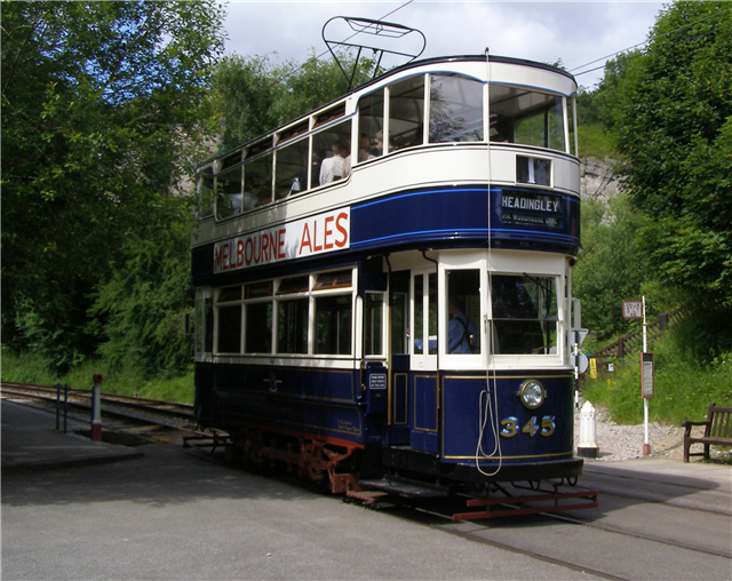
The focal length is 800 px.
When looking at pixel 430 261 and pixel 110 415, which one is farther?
pixel 110 415

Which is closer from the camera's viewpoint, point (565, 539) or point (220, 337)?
point (565, 539)

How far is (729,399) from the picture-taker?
16594mm

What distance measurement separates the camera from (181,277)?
1256 inches

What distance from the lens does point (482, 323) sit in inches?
334

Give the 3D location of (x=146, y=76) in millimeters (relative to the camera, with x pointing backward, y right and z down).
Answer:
(-12242, -3356, -3286)

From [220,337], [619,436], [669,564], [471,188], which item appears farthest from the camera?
[619,436]

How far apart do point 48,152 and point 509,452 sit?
23.8 feet

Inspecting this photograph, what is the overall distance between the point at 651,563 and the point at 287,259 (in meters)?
6.18

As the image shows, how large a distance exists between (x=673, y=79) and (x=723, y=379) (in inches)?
349

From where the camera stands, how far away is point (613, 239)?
3338 cm

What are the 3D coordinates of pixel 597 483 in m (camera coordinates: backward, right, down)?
(-11.48, 3.33, 2.77)

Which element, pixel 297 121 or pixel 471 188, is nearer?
pixel 471 188

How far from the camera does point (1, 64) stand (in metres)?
10.8

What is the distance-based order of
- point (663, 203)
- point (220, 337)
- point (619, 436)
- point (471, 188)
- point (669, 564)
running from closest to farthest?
point (669, 564) → point (471, 188) → point (220, 337) → point (619, 436) → point (663, 203)

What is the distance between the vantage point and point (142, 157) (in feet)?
36.1

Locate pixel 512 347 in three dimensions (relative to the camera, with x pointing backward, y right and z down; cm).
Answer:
(-859, 158, 61)

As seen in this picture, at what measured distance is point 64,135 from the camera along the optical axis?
10211 mm

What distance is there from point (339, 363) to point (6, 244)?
4.73 metres

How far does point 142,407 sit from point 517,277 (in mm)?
17256

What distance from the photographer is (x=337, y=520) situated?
8.73 metres

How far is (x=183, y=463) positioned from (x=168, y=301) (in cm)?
1938

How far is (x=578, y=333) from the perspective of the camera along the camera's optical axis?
10.2 metres
